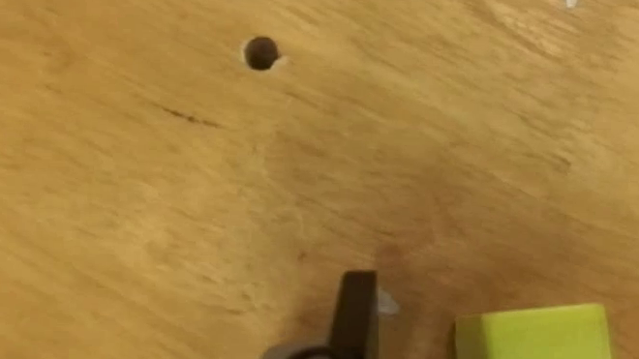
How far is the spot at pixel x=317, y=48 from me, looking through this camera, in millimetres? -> Roughly 226 millimetres.
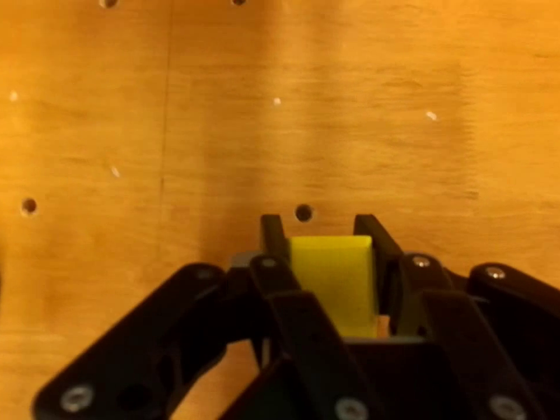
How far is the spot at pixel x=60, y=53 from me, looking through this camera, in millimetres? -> Roughly 271 millimetres.
